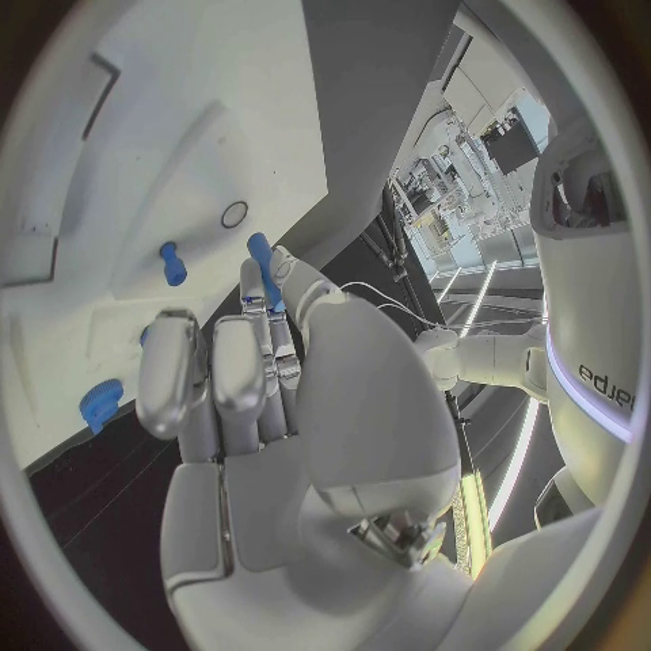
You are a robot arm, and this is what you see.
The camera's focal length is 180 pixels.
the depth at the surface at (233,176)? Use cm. 9.2 cm
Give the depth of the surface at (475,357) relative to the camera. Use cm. 31.4 cm
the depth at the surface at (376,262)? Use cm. 63.5 cm
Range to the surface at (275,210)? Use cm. 16.0 cm
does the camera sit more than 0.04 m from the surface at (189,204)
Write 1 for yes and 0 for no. 1
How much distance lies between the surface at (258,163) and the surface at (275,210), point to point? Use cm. 6.2 cm
